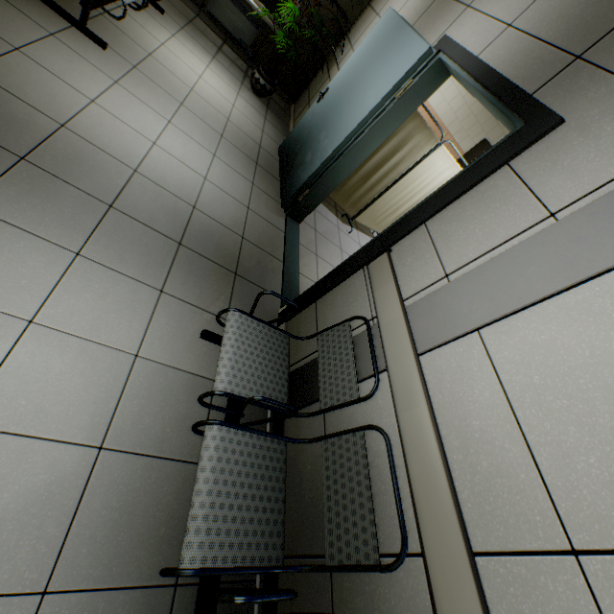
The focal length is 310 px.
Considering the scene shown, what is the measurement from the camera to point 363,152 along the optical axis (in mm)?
3170

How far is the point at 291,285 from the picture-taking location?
3.08 m

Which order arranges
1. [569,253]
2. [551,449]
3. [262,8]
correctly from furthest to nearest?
[262,8] → [569,253] → [551,449]

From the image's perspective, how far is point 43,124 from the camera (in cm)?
209

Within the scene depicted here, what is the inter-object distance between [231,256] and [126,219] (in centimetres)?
85

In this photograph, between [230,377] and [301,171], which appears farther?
[301,171]

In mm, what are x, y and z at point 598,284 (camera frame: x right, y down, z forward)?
(1033, -80, 1089)

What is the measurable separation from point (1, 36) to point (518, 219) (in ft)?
11.9

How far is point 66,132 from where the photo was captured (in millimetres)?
2188

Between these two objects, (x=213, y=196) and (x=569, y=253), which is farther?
(x=213, y=196)

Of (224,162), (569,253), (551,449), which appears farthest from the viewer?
(224,162)

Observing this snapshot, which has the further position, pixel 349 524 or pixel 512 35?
pixel 512 35

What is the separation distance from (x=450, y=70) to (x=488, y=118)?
495cm

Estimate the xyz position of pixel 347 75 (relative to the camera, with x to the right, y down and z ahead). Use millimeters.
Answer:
(479, -2721, 3605)

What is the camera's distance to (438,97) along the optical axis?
19.6 ft

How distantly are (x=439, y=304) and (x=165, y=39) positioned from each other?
15.7 ft

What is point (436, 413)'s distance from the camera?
1.33 metres

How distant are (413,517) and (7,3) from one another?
14.5ft

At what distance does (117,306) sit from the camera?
1.83 meters

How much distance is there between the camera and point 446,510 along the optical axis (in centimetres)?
111

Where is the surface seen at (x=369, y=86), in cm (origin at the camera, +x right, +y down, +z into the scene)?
(64, -223, 311)

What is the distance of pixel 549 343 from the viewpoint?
112cm

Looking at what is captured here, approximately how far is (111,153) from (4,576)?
100 inches
